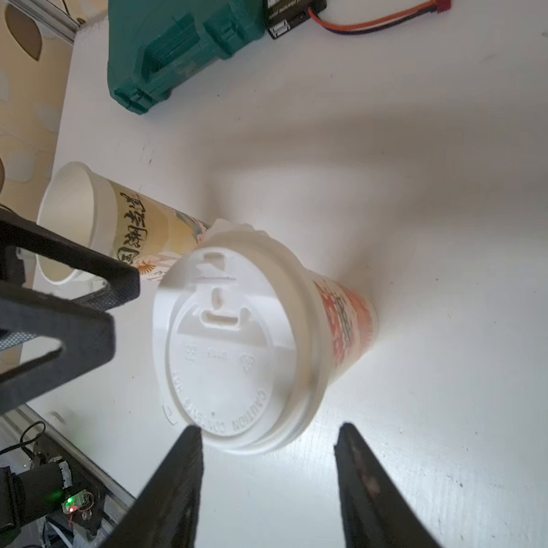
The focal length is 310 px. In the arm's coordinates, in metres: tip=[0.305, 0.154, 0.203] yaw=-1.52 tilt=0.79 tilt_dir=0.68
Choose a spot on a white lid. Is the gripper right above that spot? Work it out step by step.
White lid: at (239, 371)
Going straight down, the gripper lands at: (310, 413)
Error right in the picture ≈ -0.028 m
Error up in the picture ≈ 0.014 m
Picture right, in the arm's axes = (cos(yaw), sin(yaw)) = (cos(-1.52), sin(-1.52)) = (0.051, -0.999)
Picture up, in the arm's axes = (-sin(yaw), cos(yaw)) = (0.999, 0.051)
Move = error right · picture right + error up · picture up = -0.028 · (0.051, -0.999) + 0.014 · (0.999, 0.051) = (0.013, 0.029) m
Goal = tip + move = (0.305, 0.154) + (0.013, 0.029) = (0.318, 0.183) m
Length of the move = √(0.013² + 0.029²) = 0.032 m
Lined up (within 0.02 m)? 0.032 ≥ 0.02, so no
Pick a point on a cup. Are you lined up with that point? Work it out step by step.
Cup: at (93, 212)
Going straight down, the gripper lands at: (310, 413)
Error right in the picture ≈ -0.162 m
Error up in the picture ≈ 0.105 m
Picture right, in the arm's axes = (cos(yaw), sin(yaw)) = (cos(-1.52), sin(-1.52)) = (0.051, -0.999)
Picture up, in the arm's axes = (-sin(yaw), cos(yaw)) = (0.999, 0.051)
Move = error right · picture right + error up · picture up = -0.162 · (0.051, -0.999) + 0.105 · (0.999, 0.051) = (0.097, 0.167) m
Goal = tip + move = (0.305, 0.154) + (0.097, 0.167) = (0.402, 0.321) m
Length of the move = √(0.097² + 0.167²) = 0.193 m
Lined up (within 0.02 m)? 0.193 ≥ 0.02, so no
